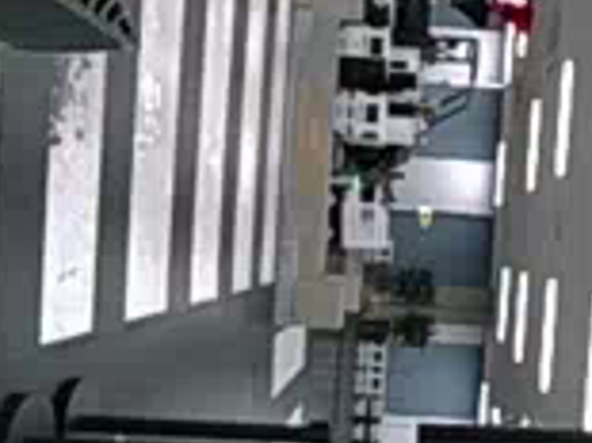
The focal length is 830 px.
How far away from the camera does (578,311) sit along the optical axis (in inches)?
268.85

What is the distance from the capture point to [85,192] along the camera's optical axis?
9.457 feet

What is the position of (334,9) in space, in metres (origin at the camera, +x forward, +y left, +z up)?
(6.838, -0.336, 1.702)

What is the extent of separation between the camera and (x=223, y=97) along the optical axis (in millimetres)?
4603

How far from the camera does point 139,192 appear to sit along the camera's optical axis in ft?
11.08

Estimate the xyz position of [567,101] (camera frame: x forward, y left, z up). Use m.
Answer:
(7.814, -2.634, 1.178)

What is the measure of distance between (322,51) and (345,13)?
1.261ft

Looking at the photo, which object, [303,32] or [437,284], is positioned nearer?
[303,32]

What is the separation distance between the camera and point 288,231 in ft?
22.85

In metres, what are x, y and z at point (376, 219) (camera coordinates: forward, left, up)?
(8.302, -0.824, 0.014)

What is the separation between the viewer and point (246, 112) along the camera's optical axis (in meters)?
5.17

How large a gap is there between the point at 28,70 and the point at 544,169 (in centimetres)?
699.4

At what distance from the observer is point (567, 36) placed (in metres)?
8.03

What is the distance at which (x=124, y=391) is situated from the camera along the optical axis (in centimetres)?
331.1

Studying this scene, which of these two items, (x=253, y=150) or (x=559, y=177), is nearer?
(x=253, y=150)

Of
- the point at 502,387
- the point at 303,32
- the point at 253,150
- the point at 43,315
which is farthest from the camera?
the point at 502,387

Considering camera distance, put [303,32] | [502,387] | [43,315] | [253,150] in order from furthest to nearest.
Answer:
[502,387]
[303,32]
[253,150]
[43,315]

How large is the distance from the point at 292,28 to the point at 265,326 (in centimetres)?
234.1

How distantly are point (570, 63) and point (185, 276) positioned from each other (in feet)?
17.19

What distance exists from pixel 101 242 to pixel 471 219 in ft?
26.45

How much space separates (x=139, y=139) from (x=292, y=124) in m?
3.67

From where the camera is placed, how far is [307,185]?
7.04 metres

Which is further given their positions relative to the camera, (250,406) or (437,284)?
(437,284)
